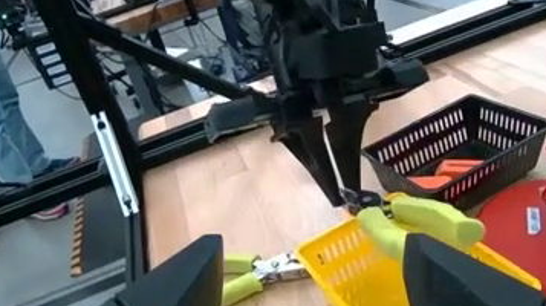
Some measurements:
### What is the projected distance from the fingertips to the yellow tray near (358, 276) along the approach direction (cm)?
28.0 centimetres

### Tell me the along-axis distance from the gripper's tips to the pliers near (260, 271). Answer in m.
0.308 metres

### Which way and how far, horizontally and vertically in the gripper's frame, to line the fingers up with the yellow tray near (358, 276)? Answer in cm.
right by 6.4 centimetres, down by 18.3 centimetres

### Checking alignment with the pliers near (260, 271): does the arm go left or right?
left

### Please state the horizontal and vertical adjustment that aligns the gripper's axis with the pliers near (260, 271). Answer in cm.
left by 2.2 centimetres, down by 19.6 centimetres

